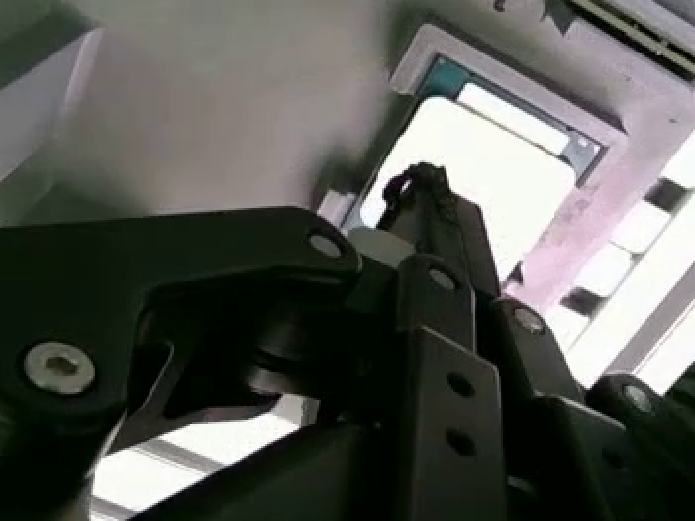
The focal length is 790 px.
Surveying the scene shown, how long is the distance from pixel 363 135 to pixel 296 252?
100mm

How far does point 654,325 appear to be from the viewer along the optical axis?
9.21 inches

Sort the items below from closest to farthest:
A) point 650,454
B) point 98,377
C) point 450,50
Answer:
point 98,377 < point 650,454 < point 450,50

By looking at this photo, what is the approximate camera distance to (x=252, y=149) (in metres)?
0.209

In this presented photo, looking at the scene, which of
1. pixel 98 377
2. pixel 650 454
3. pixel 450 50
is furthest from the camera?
pixel 450 50

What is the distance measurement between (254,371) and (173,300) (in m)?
0.021

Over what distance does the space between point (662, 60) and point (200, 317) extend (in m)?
0.119

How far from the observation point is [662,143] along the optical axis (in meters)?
0.198

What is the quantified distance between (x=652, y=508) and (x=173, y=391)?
0.201 ft

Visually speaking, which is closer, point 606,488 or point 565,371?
point 606,488

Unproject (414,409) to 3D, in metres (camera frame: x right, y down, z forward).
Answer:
(0.007, 0.016, 0.085)

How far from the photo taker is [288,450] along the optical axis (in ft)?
0.272

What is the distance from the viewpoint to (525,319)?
0.127m

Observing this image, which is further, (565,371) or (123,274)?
(565,371)

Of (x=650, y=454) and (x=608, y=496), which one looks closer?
(x=608, y=496)

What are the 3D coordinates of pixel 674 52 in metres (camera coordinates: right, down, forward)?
(0.067, -0.043, 0.159)

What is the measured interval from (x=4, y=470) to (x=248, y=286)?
40mm

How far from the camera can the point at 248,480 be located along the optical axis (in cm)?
7.6

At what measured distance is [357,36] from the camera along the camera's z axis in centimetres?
19.1

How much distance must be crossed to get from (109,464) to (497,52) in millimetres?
196

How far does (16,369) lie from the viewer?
72mm

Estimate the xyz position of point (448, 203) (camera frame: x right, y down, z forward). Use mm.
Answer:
(20, -11, 157)

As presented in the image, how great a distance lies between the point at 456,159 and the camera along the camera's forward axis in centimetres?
18.8
